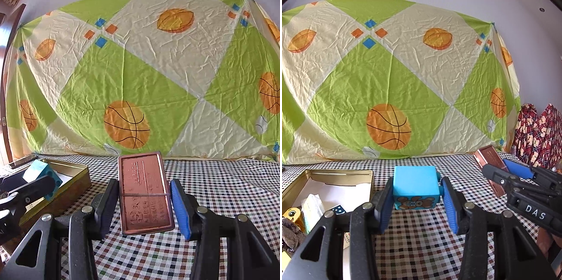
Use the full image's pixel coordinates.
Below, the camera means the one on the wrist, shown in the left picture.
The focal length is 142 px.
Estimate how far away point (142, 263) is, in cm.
13.7
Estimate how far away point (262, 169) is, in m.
0.321
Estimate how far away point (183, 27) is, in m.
0.334
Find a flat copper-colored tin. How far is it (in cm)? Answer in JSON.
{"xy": [145, 192], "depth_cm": 11.0}
